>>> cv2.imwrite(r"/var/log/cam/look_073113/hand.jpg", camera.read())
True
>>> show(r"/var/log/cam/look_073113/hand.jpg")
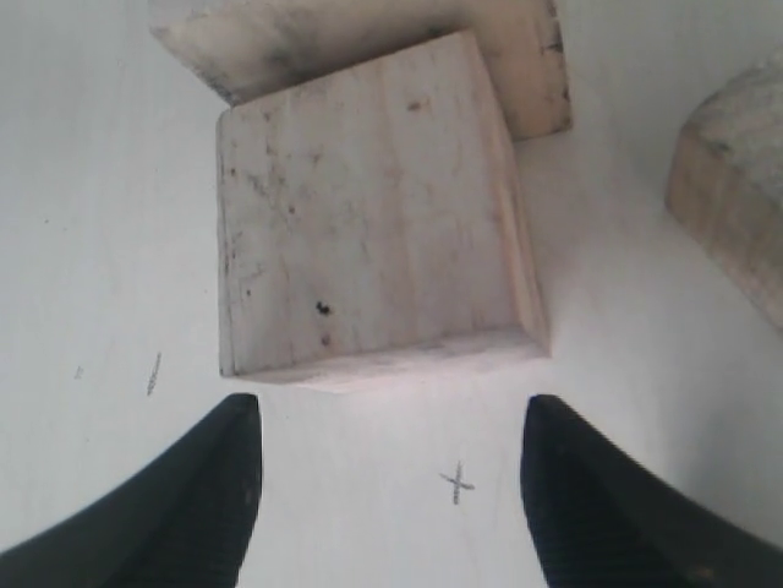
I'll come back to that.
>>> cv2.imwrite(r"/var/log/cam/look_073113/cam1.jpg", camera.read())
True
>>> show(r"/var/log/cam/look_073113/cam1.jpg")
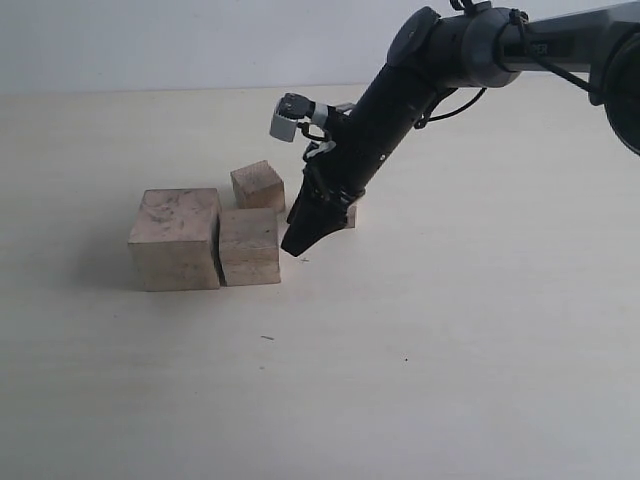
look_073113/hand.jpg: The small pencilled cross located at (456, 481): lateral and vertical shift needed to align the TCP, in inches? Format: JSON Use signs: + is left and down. {"left_in": -0.7, "down_in": 1.3}
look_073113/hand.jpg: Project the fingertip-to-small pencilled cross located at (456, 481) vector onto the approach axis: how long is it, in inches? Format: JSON {"result_in": 1.0}
